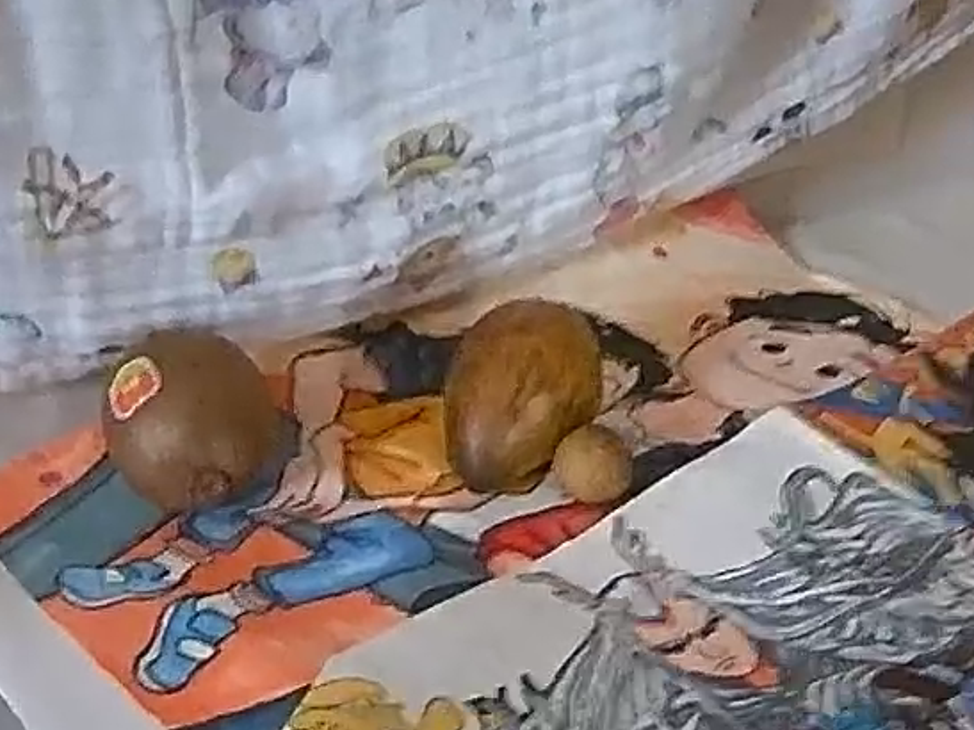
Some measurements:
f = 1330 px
### If the kiwi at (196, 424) were moved slightly rightward in the frame, would it get farther from the brown avocado-shaped fruit at (522, 376) in the image?
Options: no | yes
no

### If the camera swivels sideways, in which direction, left or right, is the kiwi lost before it is ever centred?
Options: left | right
right

